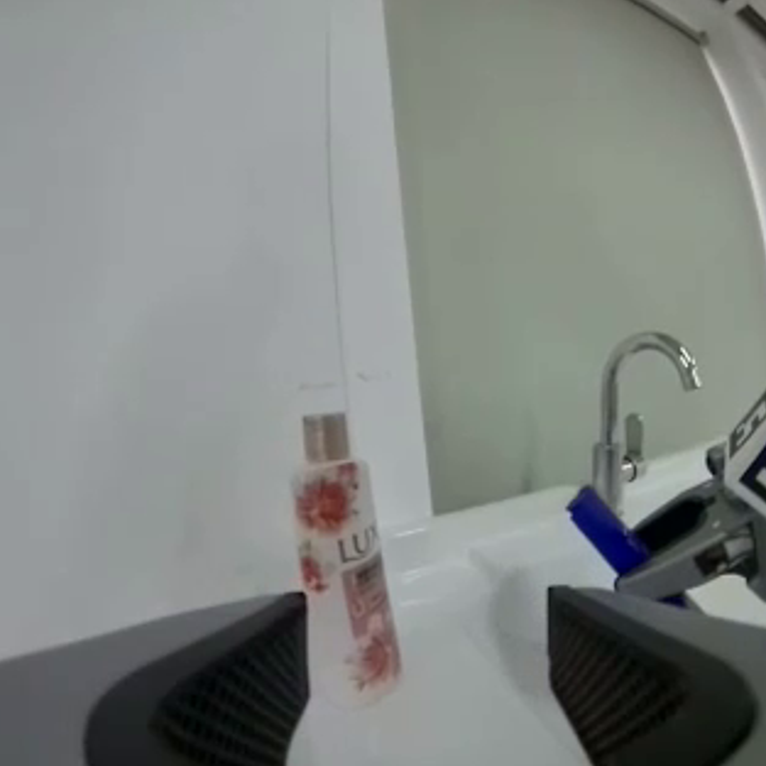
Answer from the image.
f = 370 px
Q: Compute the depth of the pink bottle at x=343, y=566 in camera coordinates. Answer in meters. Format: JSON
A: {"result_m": 0.224}
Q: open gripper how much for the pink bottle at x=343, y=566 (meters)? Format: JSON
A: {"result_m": 0.056}
